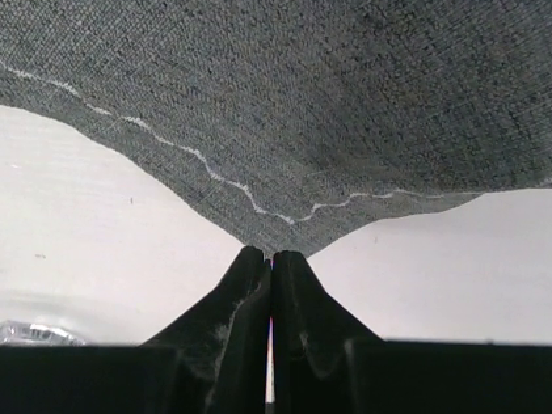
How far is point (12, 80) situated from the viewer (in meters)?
0.148

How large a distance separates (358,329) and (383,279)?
137mm

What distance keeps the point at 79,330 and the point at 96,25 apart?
188 millimetres

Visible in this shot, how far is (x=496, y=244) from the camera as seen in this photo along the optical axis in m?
0.198

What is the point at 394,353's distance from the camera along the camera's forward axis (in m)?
0.033

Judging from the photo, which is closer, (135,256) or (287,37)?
(287,37)

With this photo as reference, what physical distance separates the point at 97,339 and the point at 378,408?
275mm

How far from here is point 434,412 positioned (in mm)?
31

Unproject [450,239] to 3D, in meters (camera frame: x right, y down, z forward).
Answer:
(0.066, 0.012, 0.196)

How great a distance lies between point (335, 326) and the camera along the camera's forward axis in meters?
0.087

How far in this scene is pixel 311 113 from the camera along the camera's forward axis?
14.7cm

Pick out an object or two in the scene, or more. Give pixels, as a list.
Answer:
- glass (28,333)

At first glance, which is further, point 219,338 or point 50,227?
point 50,227

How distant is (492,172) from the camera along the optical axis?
138 millimetres

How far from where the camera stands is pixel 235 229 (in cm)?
19.6

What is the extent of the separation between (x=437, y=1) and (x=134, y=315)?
20.4 cm

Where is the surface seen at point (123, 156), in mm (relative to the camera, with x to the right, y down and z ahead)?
(-51, -17, 172)

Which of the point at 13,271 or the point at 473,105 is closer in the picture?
the point at 473,105
